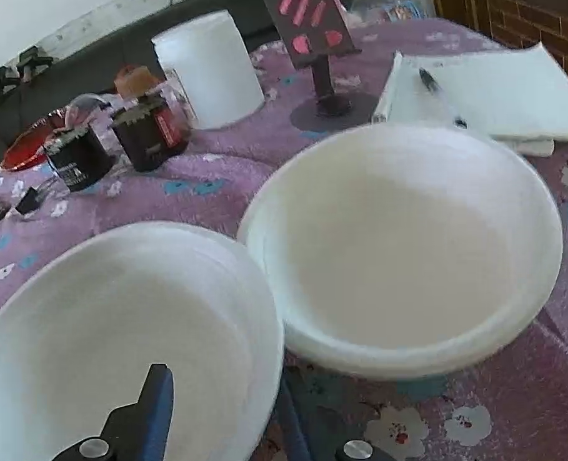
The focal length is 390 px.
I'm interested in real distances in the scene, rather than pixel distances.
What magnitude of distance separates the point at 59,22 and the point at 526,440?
6.106 feet

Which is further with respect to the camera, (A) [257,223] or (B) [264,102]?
(B) [264,102]

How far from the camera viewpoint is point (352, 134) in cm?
19.0

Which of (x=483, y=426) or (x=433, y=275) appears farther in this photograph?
(x=433, y=275)

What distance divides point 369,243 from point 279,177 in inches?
2.09

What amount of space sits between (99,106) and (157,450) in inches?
15.37

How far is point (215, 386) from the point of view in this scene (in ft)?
0.41

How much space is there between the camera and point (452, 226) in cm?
16.3

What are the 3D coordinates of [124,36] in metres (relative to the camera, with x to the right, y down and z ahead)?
(-0.583, -0.780, 1.272)

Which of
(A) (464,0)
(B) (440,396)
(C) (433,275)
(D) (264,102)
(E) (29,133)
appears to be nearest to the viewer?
(B) (440,396)

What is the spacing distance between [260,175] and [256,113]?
14.2 centimetres

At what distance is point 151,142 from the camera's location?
0.33 meters

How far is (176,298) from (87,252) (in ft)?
0.18

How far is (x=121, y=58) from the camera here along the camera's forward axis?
1.27 metres

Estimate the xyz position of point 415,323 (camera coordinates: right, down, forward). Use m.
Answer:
(0.053, 0.035, 0.144)

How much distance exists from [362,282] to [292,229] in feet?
0.13

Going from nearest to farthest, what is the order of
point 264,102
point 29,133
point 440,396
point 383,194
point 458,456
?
point 458,456 < point 440,396 < point 383,194 < point 264,102 < point 29,133

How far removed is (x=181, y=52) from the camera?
0.32 meters

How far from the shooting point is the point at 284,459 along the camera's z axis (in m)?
0.13

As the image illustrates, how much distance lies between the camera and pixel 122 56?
126.7 cm

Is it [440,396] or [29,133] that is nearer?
[440,396]

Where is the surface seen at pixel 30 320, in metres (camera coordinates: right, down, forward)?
(-0.123, 0.042, 0.155)

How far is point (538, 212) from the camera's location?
12.4 cm
